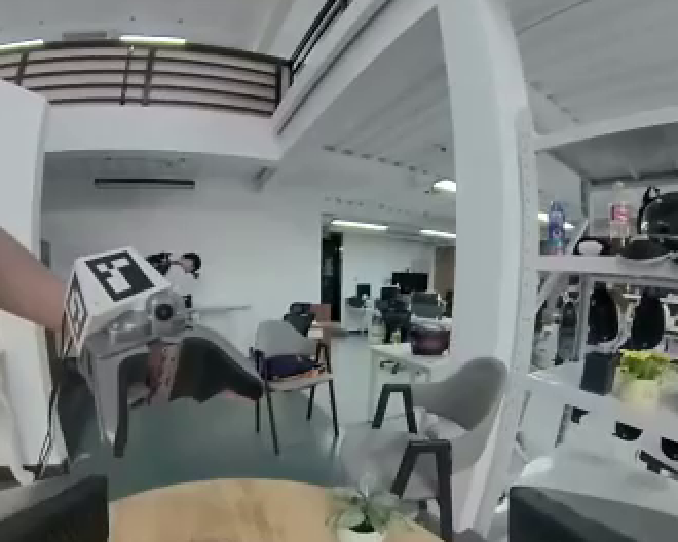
The z-distance from the camera to the point at [95, 220] is 3.20 m.
The point at [360, 452] has a depth from the camera of 0.99 m.
In terms of distance to the camera, between the point at [358, 66] and the point at [416, 284] the larger belongs to the point at [416, 284].
Taking the point at [107, 115] as the reference, the point at [237, 282] is farther away by 1.67 m.
The estimated depth of the point at [461, 292] from the camera is 1.20 m.
